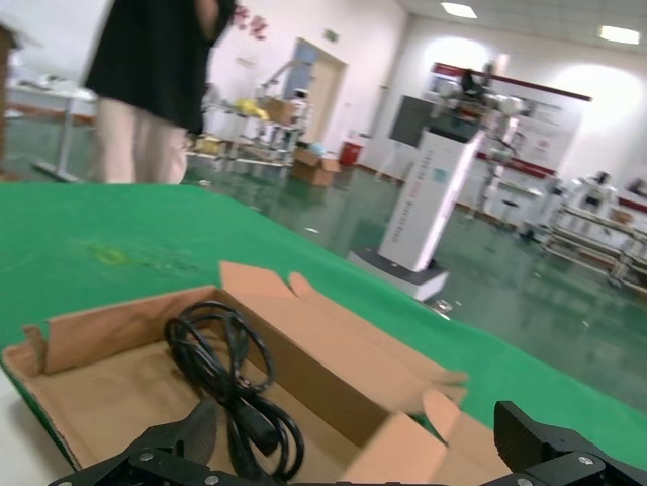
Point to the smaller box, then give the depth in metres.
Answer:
(91,390), 0.326 metres

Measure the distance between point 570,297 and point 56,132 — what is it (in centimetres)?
571.1

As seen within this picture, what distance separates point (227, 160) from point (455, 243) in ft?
9.900

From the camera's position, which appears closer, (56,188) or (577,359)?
(56,188)

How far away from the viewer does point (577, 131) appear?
577.6cm

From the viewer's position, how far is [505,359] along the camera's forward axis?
62.5 cm

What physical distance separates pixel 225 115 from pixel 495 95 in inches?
134.89

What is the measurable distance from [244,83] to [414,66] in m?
3.122

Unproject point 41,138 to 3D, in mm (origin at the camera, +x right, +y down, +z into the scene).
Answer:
(-2739, -1034, 3779)

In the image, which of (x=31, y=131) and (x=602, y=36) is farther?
(x=602, y=36)

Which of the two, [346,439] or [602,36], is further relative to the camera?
[602,36]

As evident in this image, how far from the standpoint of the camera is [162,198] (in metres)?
0.826

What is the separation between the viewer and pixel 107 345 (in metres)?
0.359

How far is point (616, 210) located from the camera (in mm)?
5527

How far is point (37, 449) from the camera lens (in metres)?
0.276

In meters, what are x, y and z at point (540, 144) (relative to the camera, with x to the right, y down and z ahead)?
(3.255, -1.532, 5.960)

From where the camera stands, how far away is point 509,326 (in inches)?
118.25

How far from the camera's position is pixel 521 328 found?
3.035 m
